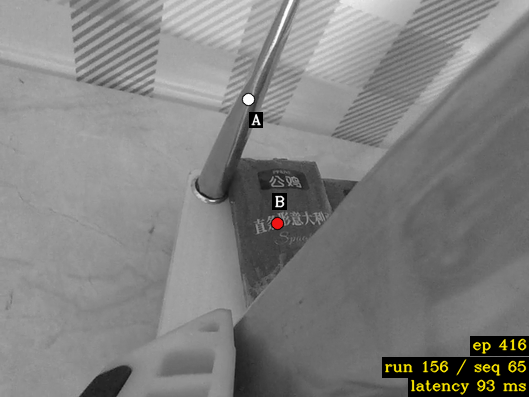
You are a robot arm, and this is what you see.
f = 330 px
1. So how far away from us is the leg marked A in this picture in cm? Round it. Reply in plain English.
Depth: 20cm.
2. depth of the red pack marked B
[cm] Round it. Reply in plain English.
It's about 23cm away.
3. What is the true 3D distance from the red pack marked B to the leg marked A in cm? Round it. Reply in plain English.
The distance is about 9cm.
